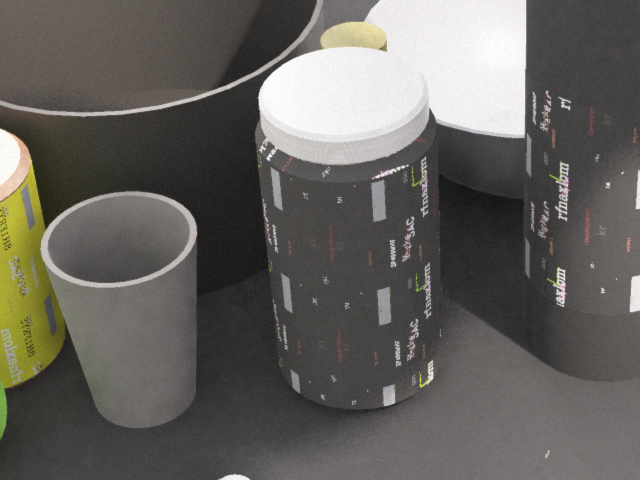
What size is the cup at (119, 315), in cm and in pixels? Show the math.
Physical span ≈ 10.6 cm
Opposite edges: (119, 192), (119, 424)
Span in the image = 424 - 192 = 232 px
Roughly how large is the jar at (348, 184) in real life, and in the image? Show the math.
Physical span ≈ 16.3 cm
Opposite edges: (342, 47), (358, 409)
Span in the image = √((358 - 342)² + (409 - 47)²) = 362 px
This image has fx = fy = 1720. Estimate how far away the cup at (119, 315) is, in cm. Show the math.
Distance = focal length × physical span / span in the image = 1720 × 10.6 / 232 = 78.6 cm
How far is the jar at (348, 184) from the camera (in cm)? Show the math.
Distance = focal length × physical span / span in the image = 1720 × 16.3 / 362 = 77.4 cm
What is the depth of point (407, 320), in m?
0.753
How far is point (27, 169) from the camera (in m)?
0.766
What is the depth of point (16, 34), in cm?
94.3
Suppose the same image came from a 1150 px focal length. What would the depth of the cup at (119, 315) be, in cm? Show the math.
Distance = focal length × physical span / span in the image = 1150 × 10.6 / 232 = 52.5 cm
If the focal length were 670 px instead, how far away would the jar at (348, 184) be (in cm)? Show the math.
Distance = focal length × physical span / span in the image = 670 × 16.3 / 362 = 30.2 cm
